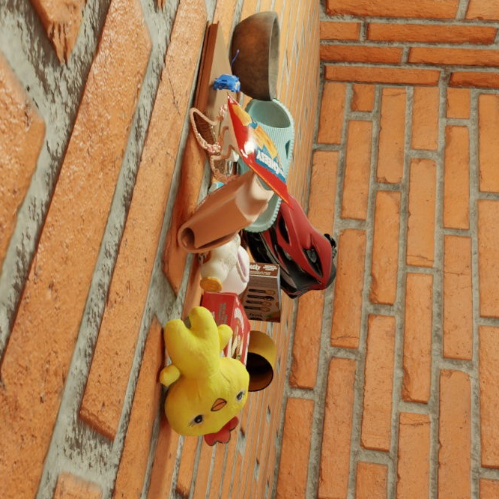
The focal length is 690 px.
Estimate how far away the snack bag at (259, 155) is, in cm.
97.7
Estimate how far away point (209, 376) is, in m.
0.92
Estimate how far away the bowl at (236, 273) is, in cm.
129.0
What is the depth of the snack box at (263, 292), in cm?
144.1
